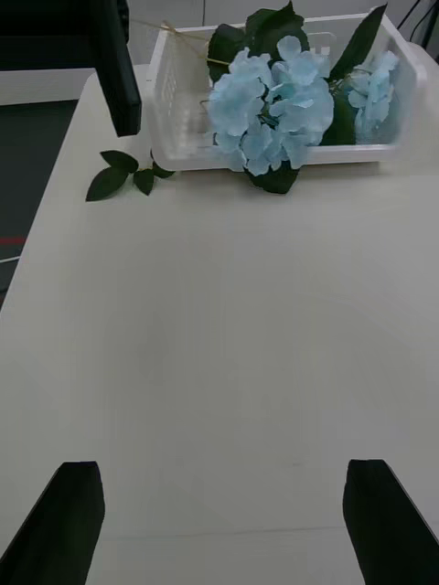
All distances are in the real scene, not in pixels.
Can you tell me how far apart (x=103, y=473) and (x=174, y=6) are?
7.068 feet

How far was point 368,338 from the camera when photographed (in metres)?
0.372

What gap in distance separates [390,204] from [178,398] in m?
0.377

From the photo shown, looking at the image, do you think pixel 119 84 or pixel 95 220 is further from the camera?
pixel 95 220

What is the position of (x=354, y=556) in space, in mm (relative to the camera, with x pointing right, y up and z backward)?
(105, -198, -268)

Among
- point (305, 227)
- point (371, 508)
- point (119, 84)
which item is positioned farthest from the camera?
point (305, 227)

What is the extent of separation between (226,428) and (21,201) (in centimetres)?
185.2

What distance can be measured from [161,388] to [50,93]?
2.449 m

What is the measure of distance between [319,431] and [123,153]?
479 mm

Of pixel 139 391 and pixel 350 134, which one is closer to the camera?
pixel 139 391

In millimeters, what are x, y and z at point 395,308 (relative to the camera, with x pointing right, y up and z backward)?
(197, -16, -391)

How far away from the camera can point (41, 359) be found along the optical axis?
15.10 inches

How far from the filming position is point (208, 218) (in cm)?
49.2

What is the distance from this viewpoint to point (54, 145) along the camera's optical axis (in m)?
2.051

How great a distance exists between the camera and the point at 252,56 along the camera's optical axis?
1.559ft

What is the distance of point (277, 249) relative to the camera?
45.1cm

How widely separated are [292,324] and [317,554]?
0.202 m

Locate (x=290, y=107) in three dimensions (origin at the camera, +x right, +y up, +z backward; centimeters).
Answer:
(9.7, 23.9, -45.6)

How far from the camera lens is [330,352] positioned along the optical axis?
36.6 cm

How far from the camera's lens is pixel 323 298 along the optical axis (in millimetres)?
404

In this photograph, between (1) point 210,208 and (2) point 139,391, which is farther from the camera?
(1) point 210,208

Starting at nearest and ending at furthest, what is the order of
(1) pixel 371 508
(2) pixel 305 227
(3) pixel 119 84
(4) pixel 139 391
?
(1) pixel 371 508 < (3) pixel 119 84 < (4) pixel 139 391 < (2) pixel 305 227

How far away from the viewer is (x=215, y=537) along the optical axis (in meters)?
0.281
